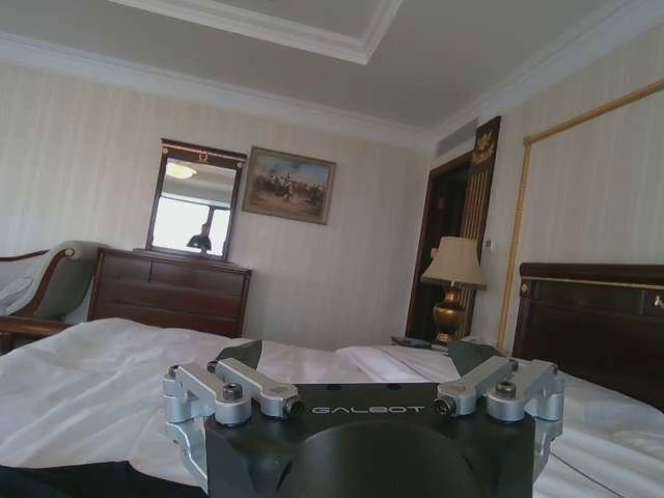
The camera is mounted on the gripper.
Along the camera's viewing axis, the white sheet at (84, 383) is 97cm out.
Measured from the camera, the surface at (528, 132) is 247cm away.
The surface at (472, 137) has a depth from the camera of 318cm.
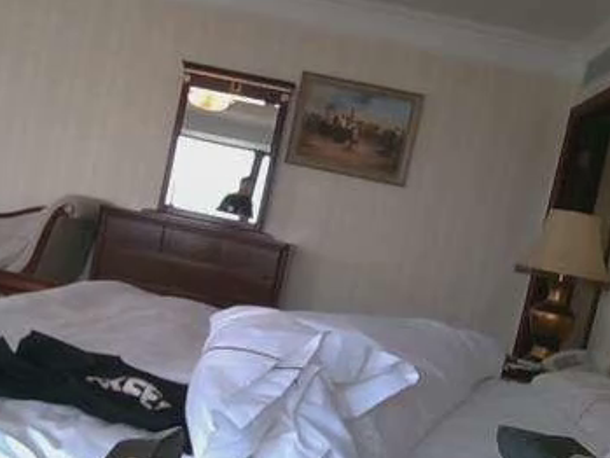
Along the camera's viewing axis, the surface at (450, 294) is 433cm out.
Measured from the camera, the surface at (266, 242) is 393cm away.
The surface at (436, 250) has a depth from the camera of 434cm.
